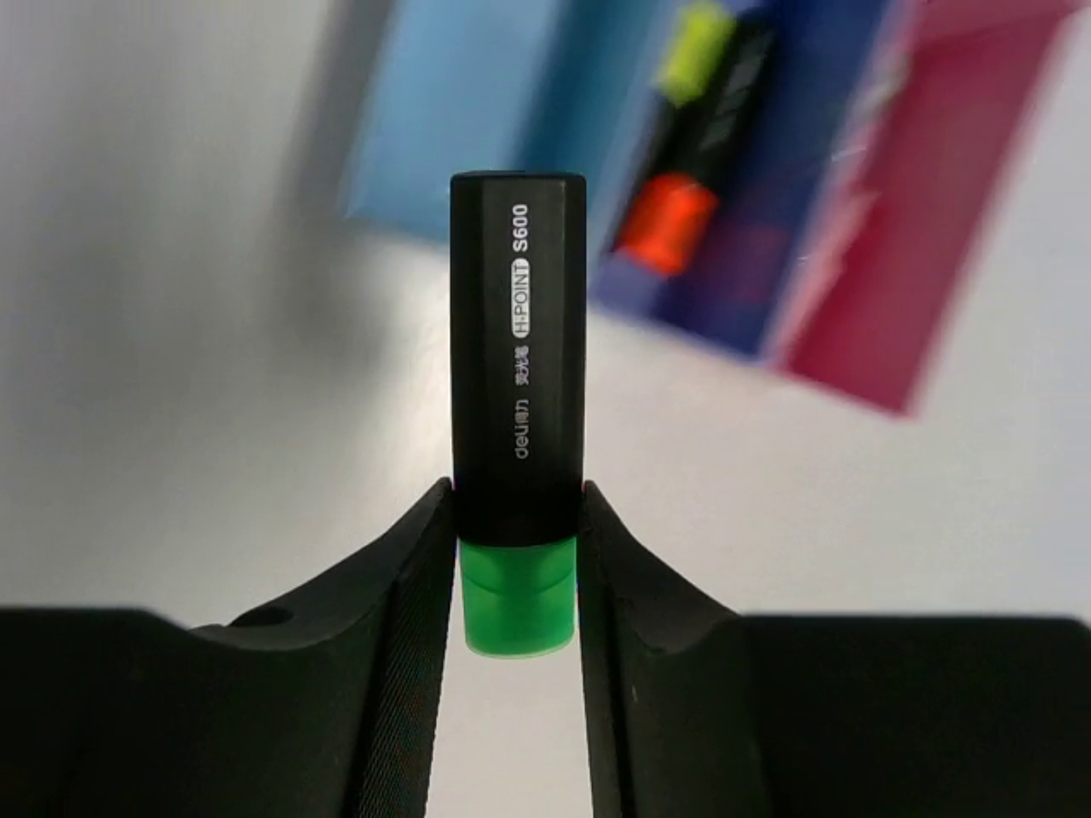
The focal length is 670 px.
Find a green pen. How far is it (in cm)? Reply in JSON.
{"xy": [517, 222], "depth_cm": 11.4}
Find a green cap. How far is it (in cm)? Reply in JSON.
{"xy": [517, 588], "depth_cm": 13.5}
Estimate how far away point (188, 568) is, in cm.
26.1
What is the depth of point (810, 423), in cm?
33.2
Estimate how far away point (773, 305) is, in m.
0.238
